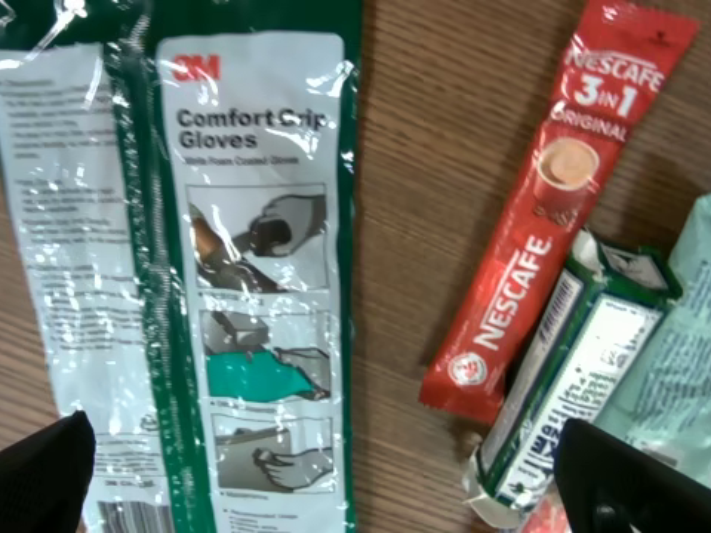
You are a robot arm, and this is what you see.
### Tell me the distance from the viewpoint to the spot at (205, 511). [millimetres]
It's 227 mm away.

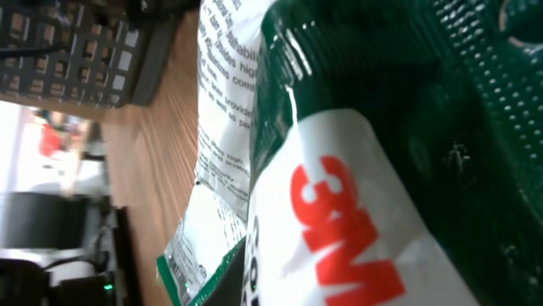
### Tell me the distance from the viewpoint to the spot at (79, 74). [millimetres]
It's 371 mm away.

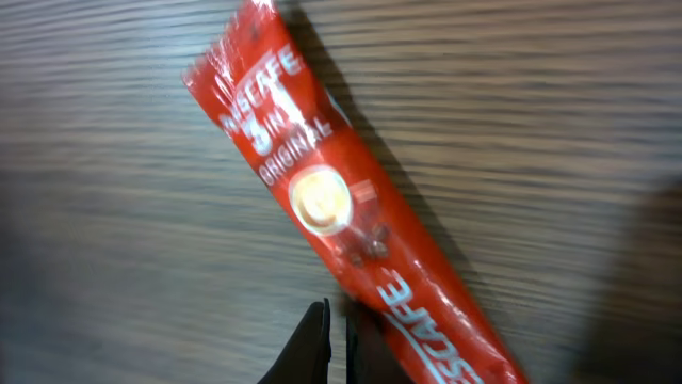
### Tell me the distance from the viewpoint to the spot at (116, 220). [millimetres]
It's 122 mm away.

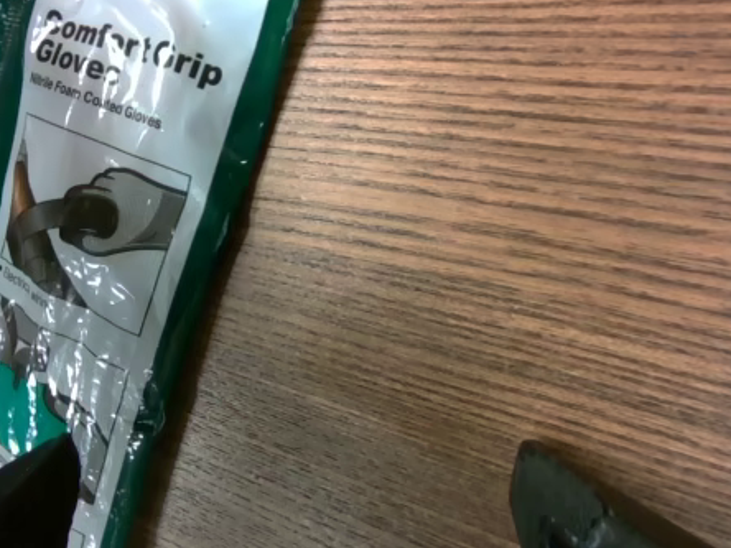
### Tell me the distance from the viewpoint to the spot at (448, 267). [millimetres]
It's 104 mm away.

